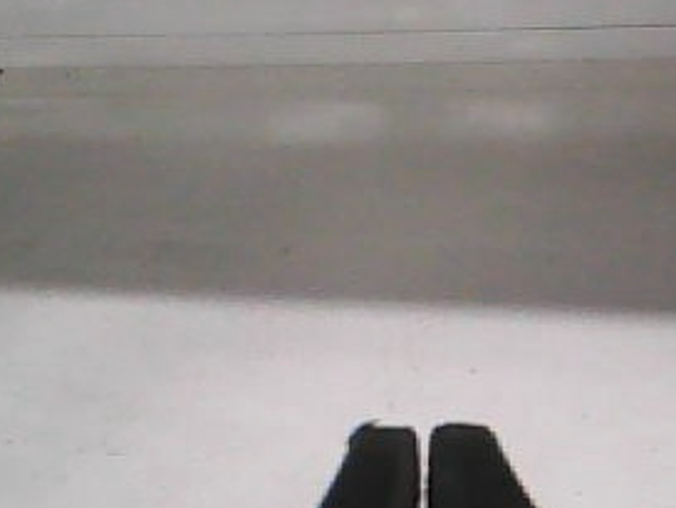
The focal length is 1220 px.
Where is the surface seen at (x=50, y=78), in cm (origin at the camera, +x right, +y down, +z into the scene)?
(-17.5, -10.8, 75.9)

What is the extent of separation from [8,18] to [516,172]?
0.367 meters

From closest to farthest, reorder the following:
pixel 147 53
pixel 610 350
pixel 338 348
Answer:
pixel 610 350, pixel 338 348, pixel 147 53

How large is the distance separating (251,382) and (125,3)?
0.328 metres

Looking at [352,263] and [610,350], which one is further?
[352,263]

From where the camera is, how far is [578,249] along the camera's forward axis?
0.500 metres

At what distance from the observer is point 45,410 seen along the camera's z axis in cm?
49.5

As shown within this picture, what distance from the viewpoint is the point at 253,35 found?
70.3cm

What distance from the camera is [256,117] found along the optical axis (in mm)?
656

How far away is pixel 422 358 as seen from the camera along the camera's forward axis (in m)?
0.467

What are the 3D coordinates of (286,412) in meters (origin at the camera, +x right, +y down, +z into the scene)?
(-0.019, 0.059, 0.460)

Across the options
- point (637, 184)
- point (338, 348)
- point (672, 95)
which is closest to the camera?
point (338, 348)

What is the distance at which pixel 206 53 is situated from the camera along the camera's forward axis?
0.721 m

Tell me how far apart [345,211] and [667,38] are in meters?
0.192

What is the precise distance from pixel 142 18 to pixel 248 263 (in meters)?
0.242

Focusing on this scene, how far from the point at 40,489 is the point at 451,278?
7.01 inches

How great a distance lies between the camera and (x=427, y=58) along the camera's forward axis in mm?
667

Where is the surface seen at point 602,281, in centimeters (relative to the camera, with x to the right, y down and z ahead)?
(10.6, 1.1, 48.0)

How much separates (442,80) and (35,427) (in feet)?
0.924

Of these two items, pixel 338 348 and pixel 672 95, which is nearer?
pixel 338 348

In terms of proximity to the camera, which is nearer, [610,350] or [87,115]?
[610,350]

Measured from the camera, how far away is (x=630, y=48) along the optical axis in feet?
2.031

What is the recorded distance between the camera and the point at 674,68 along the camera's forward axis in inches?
23.67
